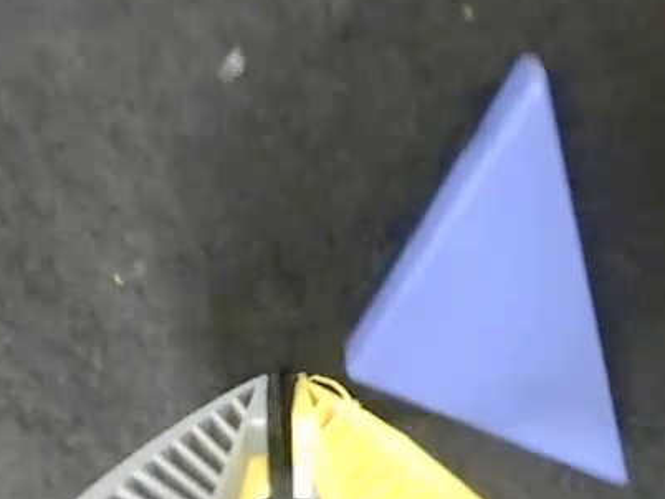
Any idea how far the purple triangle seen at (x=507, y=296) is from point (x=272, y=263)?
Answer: 1.3 inches or so.
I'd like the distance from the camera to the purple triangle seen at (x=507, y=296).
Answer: Maybe 4.3 inches.
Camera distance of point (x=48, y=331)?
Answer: Around 4.3 inches.
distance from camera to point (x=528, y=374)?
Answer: Point (x=528, y=374) sits about 4.6 inches away.
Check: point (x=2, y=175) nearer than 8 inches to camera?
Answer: Yes
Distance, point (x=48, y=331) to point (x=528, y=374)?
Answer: About 2.8 inches.
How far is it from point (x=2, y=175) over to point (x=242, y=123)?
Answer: About 1.3 inches apart.
